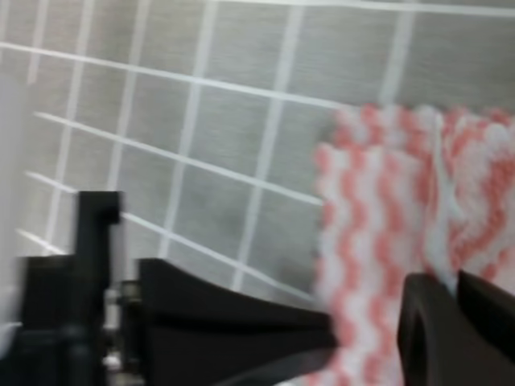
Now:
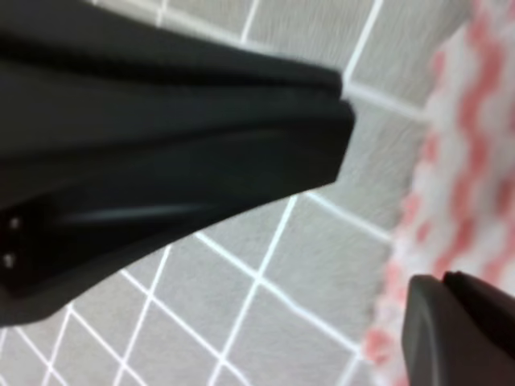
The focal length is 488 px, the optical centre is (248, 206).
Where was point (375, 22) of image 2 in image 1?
[276, 133]
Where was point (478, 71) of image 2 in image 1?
[350, 164]
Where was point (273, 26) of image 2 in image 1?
[206, 143]
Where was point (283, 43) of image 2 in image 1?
[214, 155]
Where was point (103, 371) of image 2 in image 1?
out of view
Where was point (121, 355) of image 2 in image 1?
out of view
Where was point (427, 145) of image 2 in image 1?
[325, 222]
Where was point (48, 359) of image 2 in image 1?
out of view
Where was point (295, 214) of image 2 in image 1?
[240, 288]
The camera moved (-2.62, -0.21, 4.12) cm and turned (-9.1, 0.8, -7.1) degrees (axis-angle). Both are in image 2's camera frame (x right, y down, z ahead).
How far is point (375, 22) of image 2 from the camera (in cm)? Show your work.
Same point in image 1: (276, 133)
Lens distortion: small
Corrected for the turn = (276, 133) rotated by (9.1, -0.8, 7.1) degrees = (284, 55)
Disparity in x = 284 - 375 = -91 px
Pixels from centre = 284 - 248 = 36 px
Depth = (focal length * move right - pixels from centre * move ahead) / disparity = (488 * (-2.62) - 36 * 4.12) / (-91) = (-1278.56 - 148.32) / (-91) = -1426.88 / (-91) = 15.7 cm
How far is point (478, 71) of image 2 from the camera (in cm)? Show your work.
Same point in image 1: (350, 164)
Lens distortion: small
Corrected for the turn = (350, 164) rotated by (9.1, -0.8, 7.1) degrees = (355, 98)
Disparity in x = 355 - 478 = -123 px
Pixels from centre = 355 - 248 = 107 px
Depth = (focal length * move right - pixels from centre * move ahead) / disparity = (488 * (-2.62) - 107 * 4.12) / (-123) = (-1278.56 - 440.84) / (-123) = -1719.4 / (-123) = 14.0 cm
